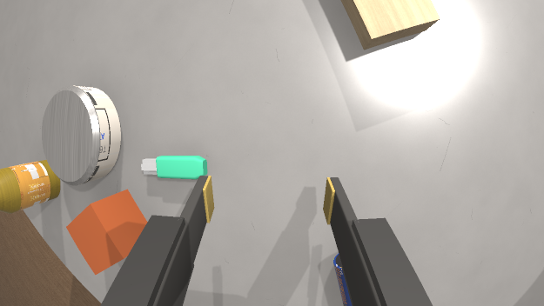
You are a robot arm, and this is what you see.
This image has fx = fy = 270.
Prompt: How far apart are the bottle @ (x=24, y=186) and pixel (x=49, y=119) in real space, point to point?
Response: About 0.074 m, straight-line.

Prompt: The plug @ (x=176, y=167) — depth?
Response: I'd say 0.189 m.

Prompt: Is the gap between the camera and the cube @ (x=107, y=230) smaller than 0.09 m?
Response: no

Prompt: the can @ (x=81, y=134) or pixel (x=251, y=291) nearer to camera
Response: The can @ (x=81, y=134) is in front.

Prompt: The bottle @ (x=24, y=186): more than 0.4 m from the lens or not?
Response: no

